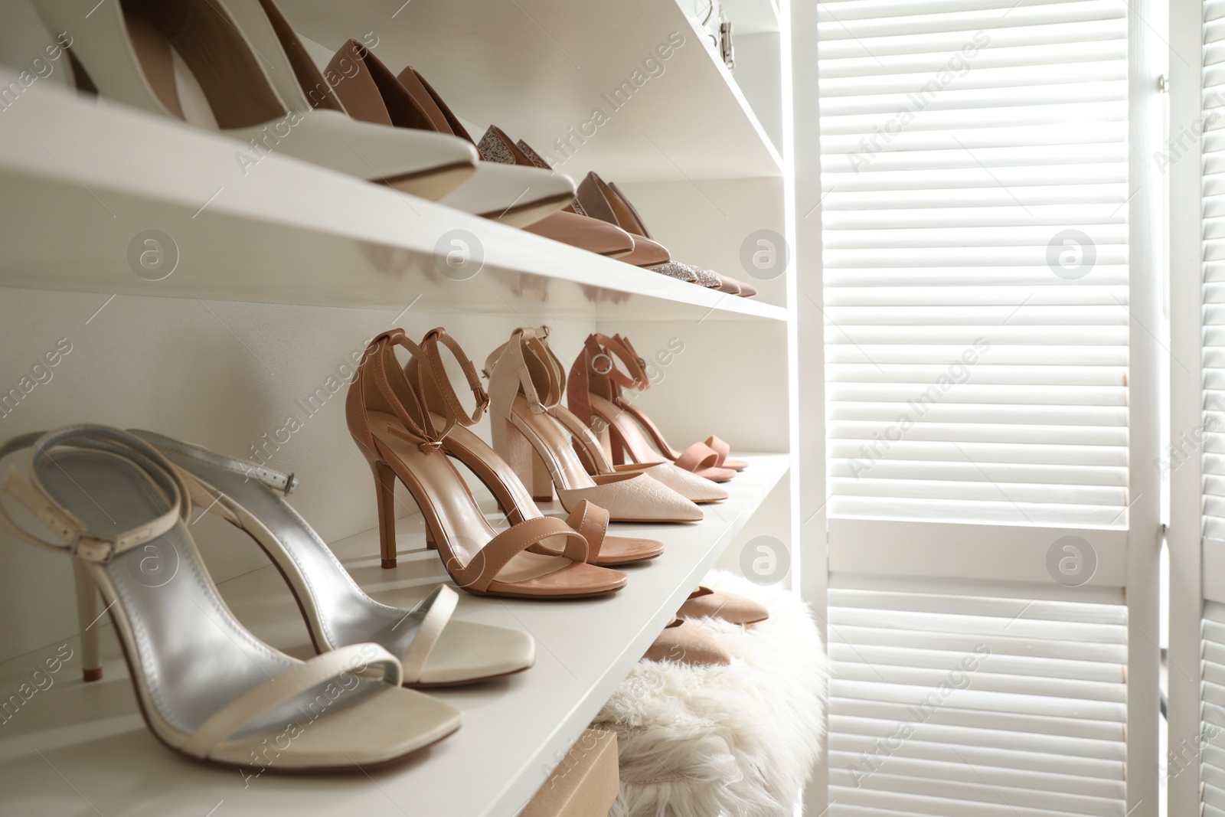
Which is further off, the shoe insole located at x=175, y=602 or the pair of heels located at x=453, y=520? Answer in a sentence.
Between the shoe insole located at x=175, y=602 and the pair of heels located at x=453, y=520, the one lying at greater depth is the pair of heels.

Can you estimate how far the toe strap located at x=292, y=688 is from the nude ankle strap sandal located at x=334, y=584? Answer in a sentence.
The real-world distance between the nude ankle strap sandal located at x=334, y=584 and the toe strap located at x=292, y=688 is approximately 143 mm.

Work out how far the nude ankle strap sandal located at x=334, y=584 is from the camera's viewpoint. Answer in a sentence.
The camera is separated from the nude ankle strap sandal located at x=334, y=584 by 510 mm.

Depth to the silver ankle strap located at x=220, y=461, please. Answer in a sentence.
Along the camera's viewing axis, the silver ankle strap located at x=220, y=461 is 503 mm out.

